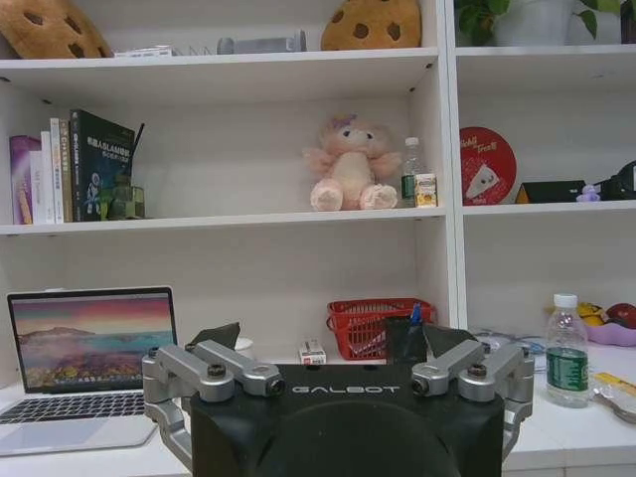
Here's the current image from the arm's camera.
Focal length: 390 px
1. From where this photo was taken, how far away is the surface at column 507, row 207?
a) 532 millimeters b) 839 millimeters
b) 839 millimeters
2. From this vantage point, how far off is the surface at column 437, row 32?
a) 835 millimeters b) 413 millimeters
a) 835 millimeters
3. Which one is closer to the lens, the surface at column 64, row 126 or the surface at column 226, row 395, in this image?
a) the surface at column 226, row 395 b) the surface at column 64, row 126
a) the surface at column 226, row 395
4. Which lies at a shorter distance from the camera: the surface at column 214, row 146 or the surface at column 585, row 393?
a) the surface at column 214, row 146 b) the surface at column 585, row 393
b) the surface at column 585, row 393
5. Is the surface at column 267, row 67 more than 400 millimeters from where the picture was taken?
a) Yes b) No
a) Yes
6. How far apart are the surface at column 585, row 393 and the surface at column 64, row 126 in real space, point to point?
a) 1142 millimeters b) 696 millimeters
a) 1142 millimeters
